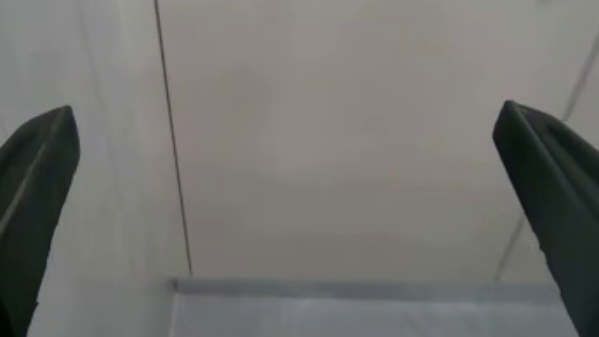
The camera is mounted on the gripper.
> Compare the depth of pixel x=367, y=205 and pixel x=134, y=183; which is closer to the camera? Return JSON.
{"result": "pixel x=134, y=183"}
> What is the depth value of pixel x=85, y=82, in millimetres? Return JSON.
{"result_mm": 359}
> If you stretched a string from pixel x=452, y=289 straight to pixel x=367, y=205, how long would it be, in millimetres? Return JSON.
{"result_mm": 287}
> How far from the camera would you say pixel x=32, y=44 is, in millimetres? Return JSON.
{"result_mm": 268}
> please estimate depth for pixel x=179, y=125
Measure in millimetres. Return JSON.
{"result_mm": 529}
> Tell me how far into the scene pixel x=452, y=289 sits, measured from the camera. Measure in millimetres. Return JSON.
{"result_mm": 841}
